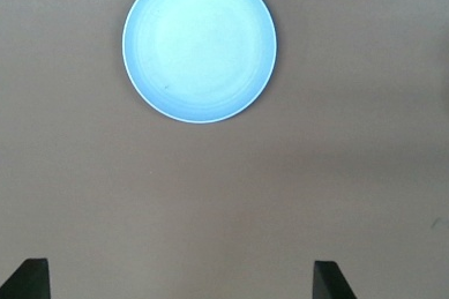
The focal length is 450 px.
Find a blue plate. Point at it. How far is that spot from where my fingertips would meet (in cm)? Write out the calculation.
Where the fingertips would meet: pixel (181, 287), depth ≈ 16.4 cm
Blue plate: pixel (197, 44), depth ≈ 59.1 cm
Ahead = object depth - fingertip depth = 59.1 - 16.4 = 42.7 cm
Right of the fingertips ≈ -0.4 cm
Down from the fingertips ≈ -15.9 cm
Total distance = √(ahead² + right² + down²) = √(42.7² + (-0.4)² + (-15.9)²) = 45.6 cm
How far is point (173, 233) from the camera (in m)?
0.656
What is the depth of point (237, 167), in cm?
63.0
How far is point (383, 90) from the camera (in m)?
0.599
